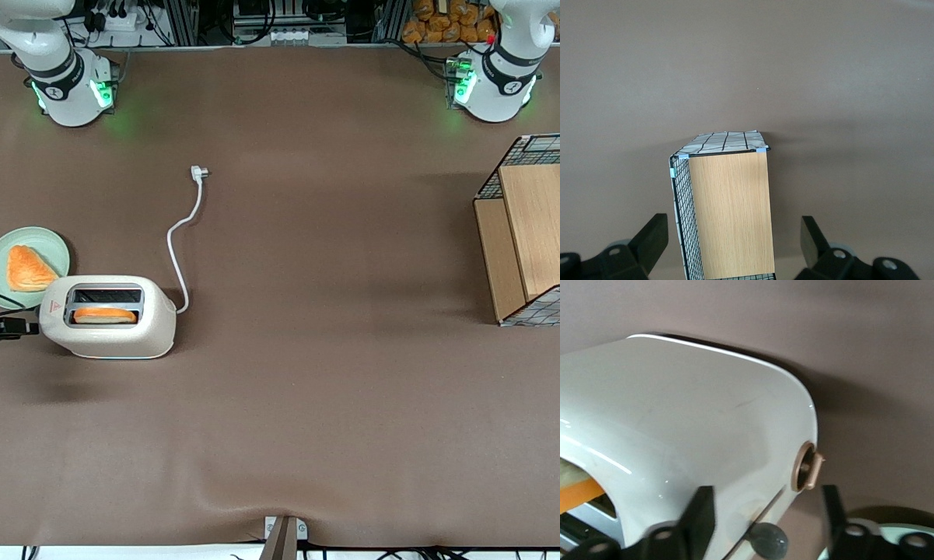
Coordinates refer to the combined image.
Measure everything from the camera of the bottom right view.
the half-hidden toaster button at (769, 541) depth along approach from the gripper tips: 2.8 cm.
